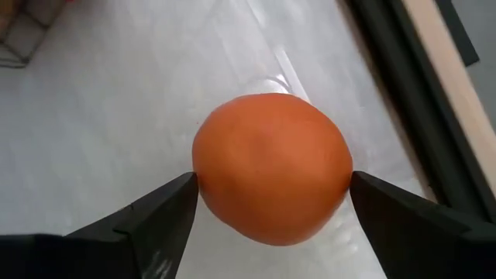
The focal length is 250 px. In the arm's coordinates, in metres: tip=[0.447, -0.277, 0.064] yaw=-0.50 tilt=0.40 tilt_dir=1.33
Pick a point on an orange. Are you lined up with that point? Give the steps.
Orange: pixel (269, 164)
Spot straight below the gripper: (275, 183)
Error right in the picture ≈ -0.002 m
Error up in the picture ≈ 0.009 m
Picture right, in the arm's axes = (cos(yaw), sin(yaw)) = (cos(-0.50), sin(-0.50)) = (0.878, -0.479)
Picture up, in the arm's axes = (-sin(yaw), cos(yaw)) = (0.479, 0.878)
Move = error right × picture right + error up × picture up = -0.002 × (0.878, -0.479) + 0.009 × (0.479, 0.878) = (0.003, 0.009) m
Target = tip + move = (0.447, -0.277) + (0.003, 0.009) = (0.450, -0.268) m
Length of the move = √(0.003² + 0.009²) = 0.009 m
Lined up (within 0.02 m)? 0.009 < 0.02, so yes
